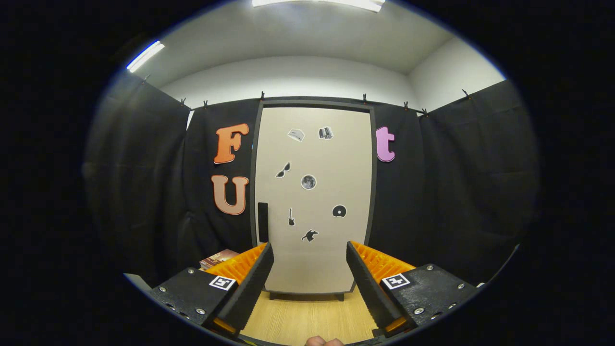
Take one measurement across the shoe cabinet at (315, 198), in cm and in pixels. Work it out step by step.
Actual span ≈ 35.7 cm
Edges: (253, 195), (374, 201)
Span in pixels = √((374 - 253)² + (201 - 195)²) = 121 px
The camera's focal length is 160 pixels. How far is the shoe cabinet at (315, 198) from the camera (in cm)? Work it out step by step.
Distance = focal length × actual span / span in pixels = 160 × 35.7 / 121 = 47.2 cm
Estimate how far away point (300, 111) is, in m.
0.44
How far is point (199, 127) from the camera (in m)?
0.97
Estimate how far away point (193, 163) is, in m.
0.93
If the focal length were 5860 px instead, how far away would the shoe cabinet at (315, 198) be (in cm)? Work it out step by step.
Distance = focal length × actual span / span in pixels = 5860 × 35.7 / 121 = 1728.9 cm
